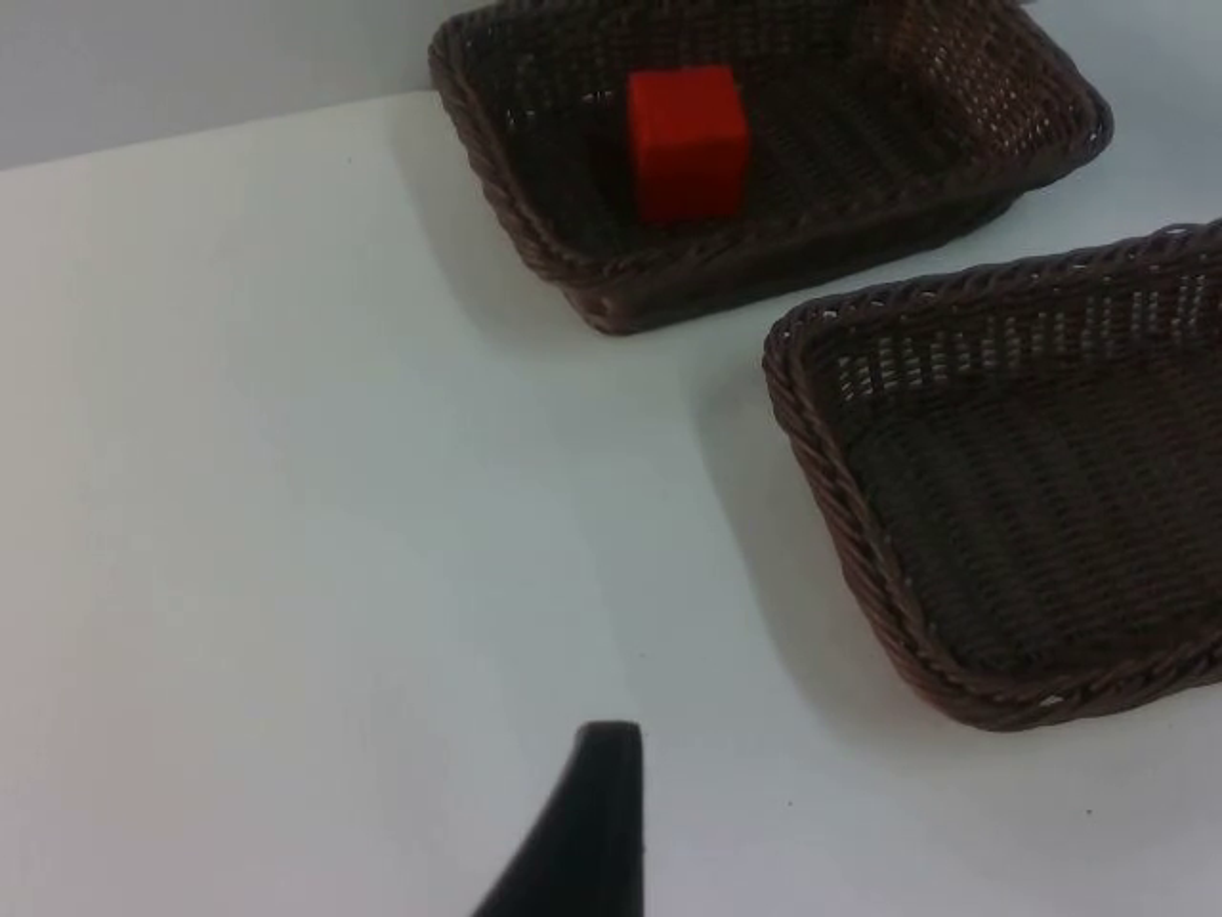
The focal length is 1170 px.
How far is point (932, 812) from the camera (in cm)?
43.2
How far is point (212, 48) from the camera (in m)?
0.58
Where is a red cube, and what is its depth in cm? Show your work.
Position in the image: (684, 113)
Opposite edges: (684, 70), (695, 218)
Size in pixels = sqrt((695 - 684)^2 + (218 - 70)^2) = 148 px
Actual size: about 6.8 cm
Distance = focal length * actual size / size in pixels = 1170 * 6.8 / 148 = 53.8 cm
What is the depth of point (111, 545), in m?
0.48
